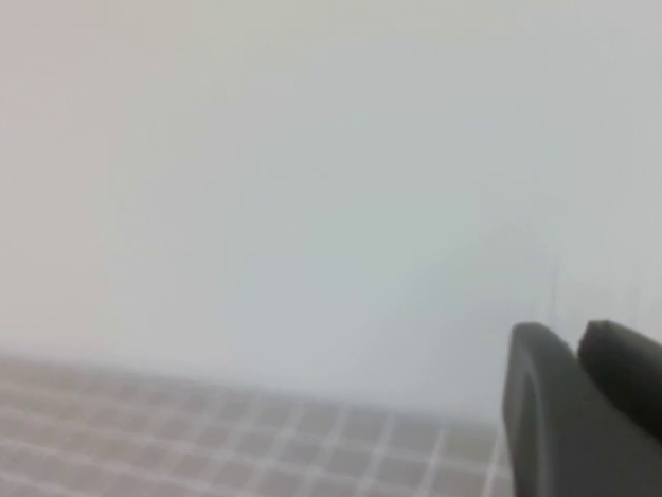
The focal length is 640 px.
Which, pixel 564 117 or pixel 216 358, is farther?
pixel 216 358

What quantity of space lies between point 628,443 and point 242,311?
1.645 ft

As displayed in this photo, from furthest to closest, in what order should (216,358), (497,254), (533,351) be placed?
(216,358)
(497,254)
(533,351)

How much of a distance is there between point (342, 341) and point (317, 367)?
1.65 inches

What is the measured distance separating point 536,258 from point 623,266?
0.053m

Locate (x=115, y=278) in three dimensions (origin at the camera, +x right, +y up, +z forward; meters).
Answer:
(-0.199, -0.028, 0.592)

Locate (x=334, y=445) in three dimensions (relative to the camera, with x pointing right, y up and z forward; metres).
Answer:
(0.003, -0.163, 0.529)

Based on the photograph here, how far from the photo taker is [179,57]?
457 mm

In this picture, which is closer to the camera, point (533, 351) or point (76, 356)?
point (533, 351)

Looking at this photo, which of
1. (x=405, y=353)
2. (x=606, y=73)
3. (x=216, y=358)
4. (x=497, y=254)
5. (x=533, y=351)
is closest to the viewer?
(x=533, y=351)

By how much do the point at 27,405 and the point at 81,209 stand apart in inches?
9.22

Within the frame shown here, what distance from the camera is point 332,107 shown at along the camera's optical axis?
0.434m

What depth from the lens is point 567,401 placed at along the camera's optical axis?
0.089m

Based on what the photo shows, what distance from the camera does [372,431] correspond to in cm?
54.0

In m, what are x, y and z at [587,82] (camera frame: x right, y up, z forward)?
(0.147, 0.096, 0.375)

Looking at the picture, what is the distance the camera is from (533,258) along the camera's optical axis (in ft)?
1.433

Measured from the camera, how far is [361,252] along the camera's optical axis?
0.488 metres

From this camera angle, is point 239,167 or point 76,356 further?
point 76,356

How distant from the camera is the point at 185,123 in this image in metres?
0.483

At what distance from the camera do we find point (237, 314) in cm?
56.7

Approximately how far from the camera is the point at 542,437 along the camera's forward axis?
103mm

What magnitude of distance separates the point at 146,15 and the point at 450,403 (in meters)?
0.376

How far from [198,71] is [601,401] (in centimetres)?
41.9
